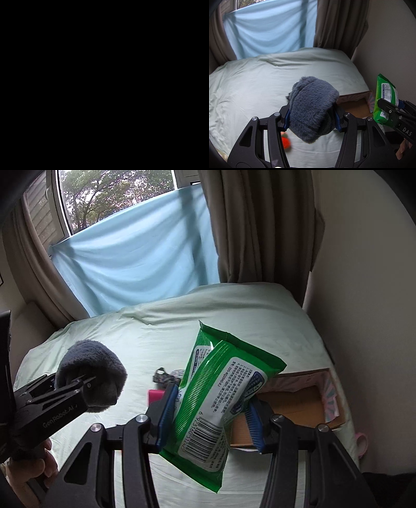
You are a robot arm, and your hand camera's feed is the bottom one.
Please compare the glossy green wipes pack at (218, 399) and pixel (314, 265) and say which is nearer to the camera.
glossy green wipes pack at (218, 399)
Please compare pixel (112, 348) and pixel (301, 400) and say which is nearer to the camera.
pixel (301, 400)
Please compare pixel (152, 411) and pixel (209, 304) and say which is nearer to the camera.
pixel (152, 411)
Please compare pixel (114, 392) and pixel (339, 402) and say which is nearer to the camera.
pixel (114, 392)
Let me check the distance from pixel (114, 392) to the glossy green wipes pack at (218, 399). Answer in m. Digits only.
0.148
Distance of pixel (112, 348) relative to pixel (209, 304)? Answer in m. Digits only.
0.512
